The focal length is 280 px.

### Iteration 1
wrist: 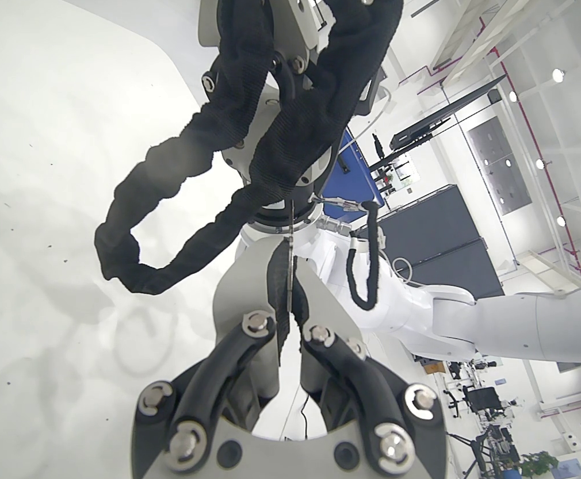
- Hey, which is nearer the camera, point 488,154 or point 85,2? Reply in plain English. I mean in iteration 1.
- The closer one is point 85,2.

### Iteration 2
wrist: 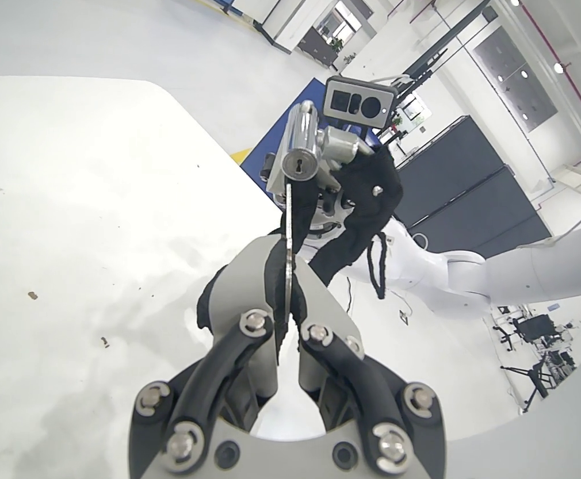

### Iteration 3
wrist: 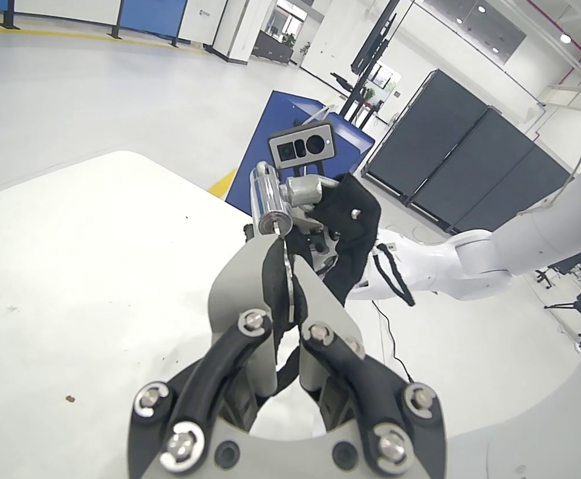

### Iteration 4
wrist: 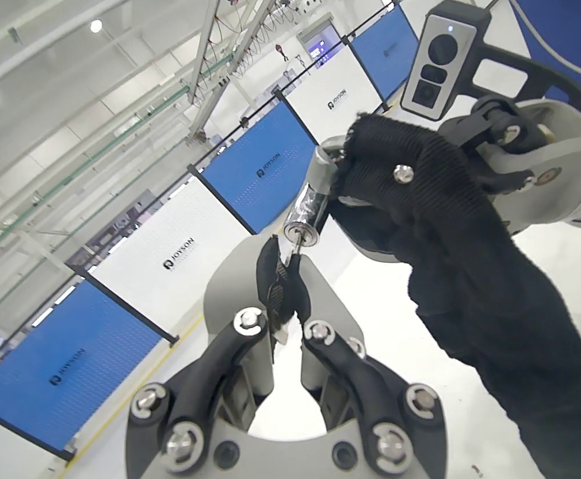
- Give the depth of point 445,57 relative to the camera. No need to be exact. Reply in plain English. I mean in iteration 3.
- It's roughly 17 feet from the lens.
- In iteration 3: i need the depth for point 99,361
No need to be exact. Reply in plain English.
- It's 1 foot away.
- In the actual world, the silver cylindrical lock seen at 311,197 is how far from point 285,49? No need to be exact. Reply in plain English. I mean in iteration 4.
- Straight line: 22 feet.
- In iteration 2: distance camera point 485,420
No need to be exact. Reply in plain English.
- Around 9 feet.
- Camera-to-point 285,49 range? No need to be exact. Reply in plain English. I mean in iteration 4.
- 18 feet from the camera.
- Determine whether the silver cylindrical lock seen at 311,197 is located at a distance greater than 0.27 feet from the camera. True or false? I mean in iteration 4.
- True
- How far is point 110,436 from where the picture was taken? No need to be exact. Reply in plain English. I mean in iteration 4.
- About 7 feet.
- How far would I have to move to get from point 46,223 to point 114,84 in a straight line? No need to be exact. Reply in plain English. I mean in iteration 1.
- Looks like 1 foot.
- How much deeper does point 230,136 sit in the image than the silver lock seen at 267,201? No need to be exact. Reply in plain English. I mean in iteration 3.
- 9 feet behind.
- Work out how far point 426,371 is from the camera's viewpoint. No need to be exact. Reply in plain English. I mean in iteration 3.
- That's 6 feet.
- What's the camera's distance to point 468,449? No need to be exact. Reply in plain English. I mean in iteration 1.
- It's about 13 feet away.
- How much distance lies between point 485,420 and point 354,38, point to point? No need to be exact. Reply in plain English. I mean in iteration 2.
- Best guess: 22 feet.
